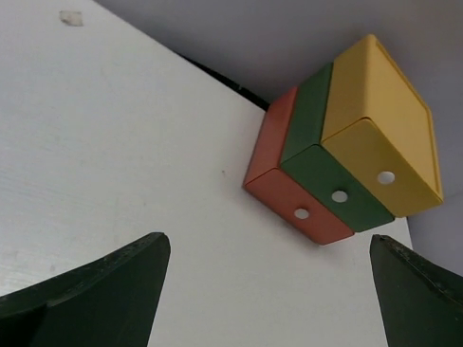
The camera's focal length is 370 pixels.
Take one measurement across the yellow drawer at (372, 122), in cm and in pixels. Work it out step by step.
True size ≈ 24.3 cm
Endpoints: (333, 70), (434, 205)
Size in the image = √((434 - 333)² + (205 - 70)²) = 169 px
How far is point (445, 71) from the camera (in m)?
0.622
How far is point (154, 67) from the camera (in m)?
0.513
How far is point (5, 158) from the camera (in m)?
0.339
